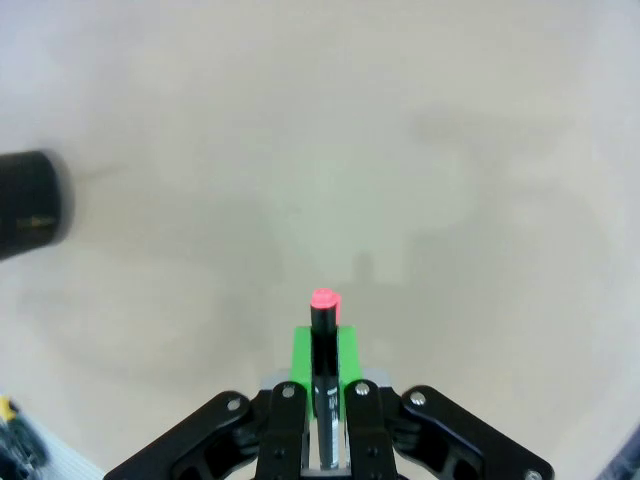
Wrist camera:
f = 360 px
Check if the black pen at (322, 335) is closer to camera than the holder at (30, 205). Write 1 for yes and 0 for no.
1
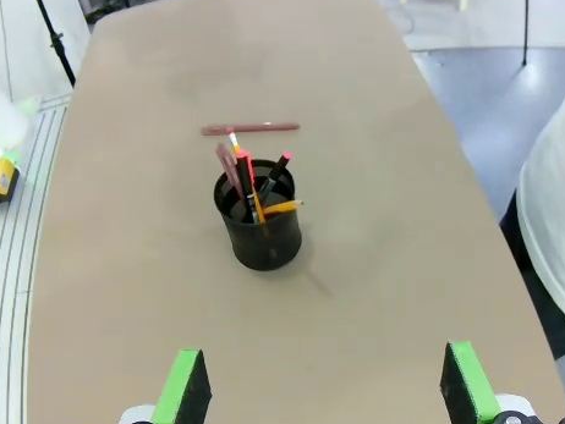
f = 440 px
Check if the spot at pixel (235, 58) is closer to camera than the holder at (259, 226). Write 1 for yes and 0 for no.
0
